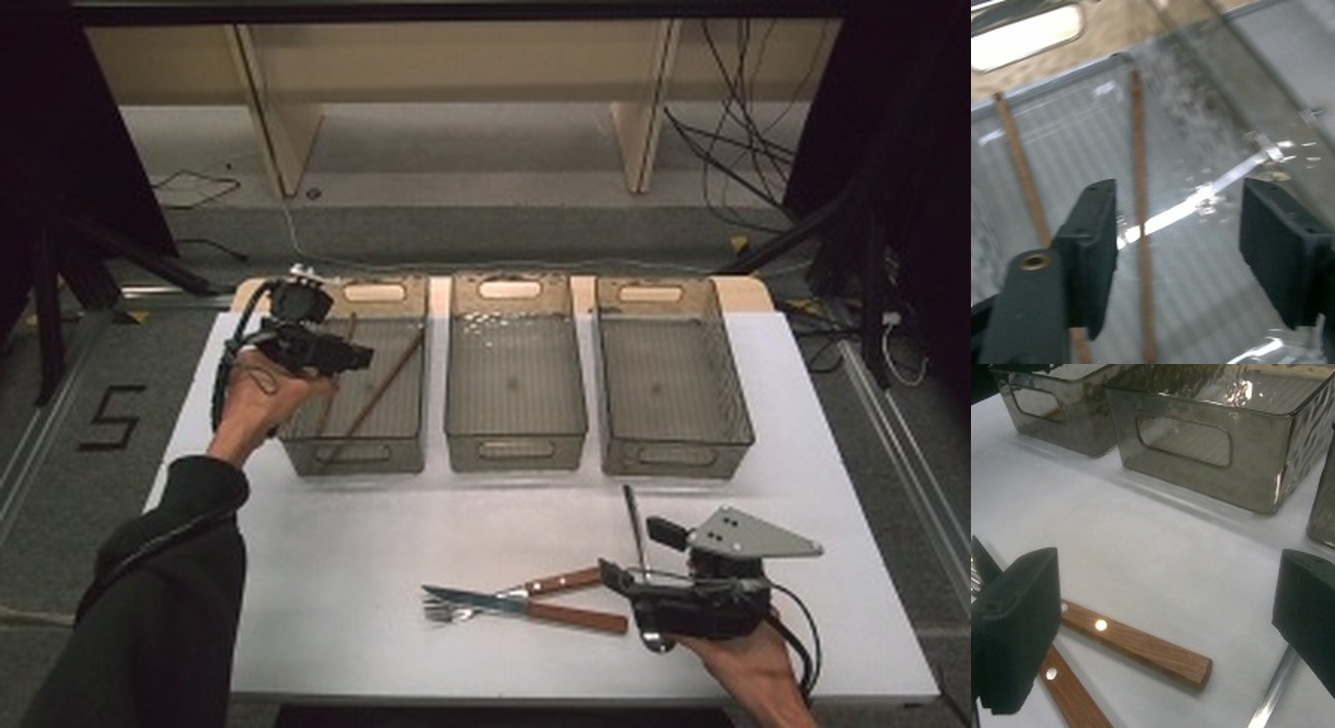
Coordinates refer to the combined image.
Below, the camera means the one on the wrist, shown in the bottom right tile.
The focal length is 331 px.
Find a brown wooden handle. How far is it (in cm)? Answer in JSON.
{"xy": [1138, 643], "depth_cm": 17.2}
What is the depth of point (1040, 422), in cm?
35.7
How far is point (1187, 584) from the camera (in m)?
0.207
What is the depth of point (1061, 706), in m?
0.155
